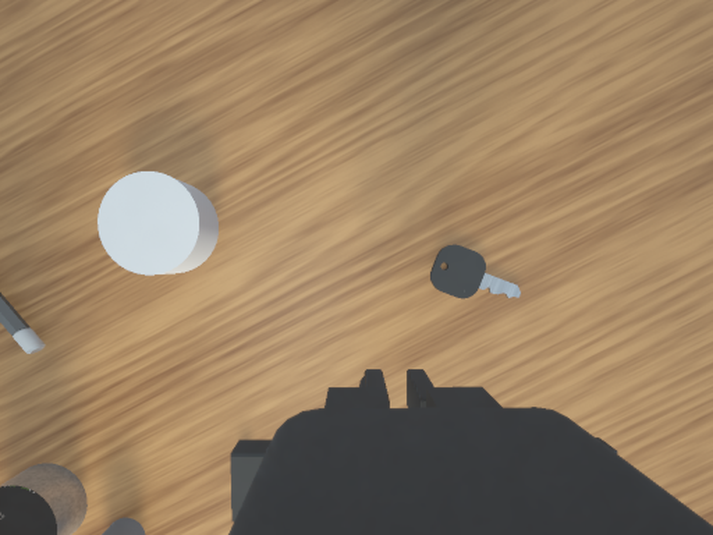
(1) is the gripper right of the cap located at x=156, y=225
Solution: yes
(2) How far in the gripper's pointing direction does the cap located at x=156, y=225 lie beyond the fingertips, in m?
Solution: 0.015 m
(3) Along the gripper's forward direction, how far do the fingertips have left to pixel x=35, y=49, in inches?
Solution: 1.4 in
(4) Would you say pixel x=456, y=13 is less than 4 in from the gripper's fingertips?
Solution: no
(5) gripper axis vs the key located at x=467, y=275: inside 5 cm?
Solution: no
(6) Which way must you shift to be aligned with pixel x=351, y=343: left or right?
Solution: left
